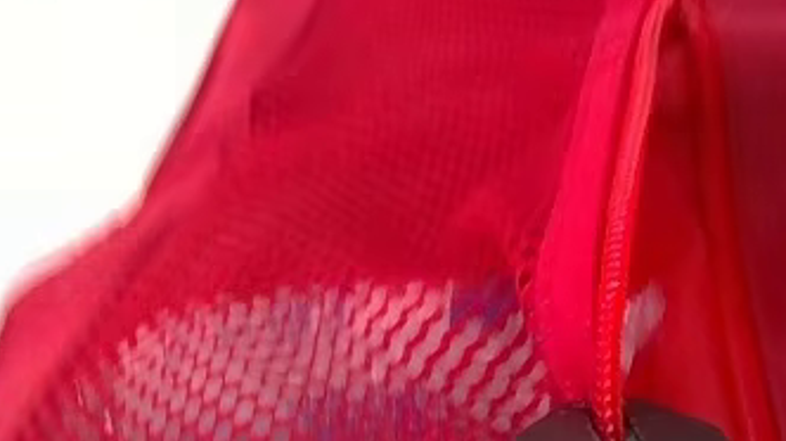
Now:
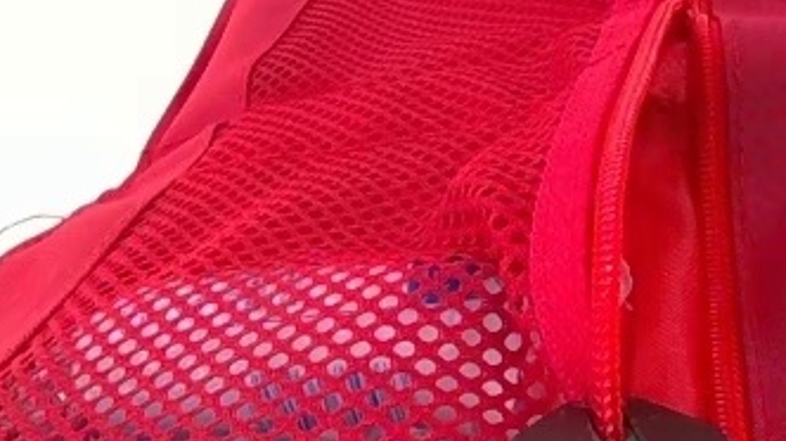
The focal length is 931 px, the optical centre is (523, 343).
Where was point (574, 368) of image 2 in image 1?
on the gripper
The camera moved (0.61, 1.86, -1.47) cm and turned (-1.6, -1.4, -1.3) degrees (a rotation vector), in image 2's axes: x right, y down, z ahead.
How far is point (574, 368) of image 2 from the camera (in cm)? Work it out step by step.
Same point in image 1: it moves with the camera, so can't triangulate
Estimated depth ≈ 10.4 cm
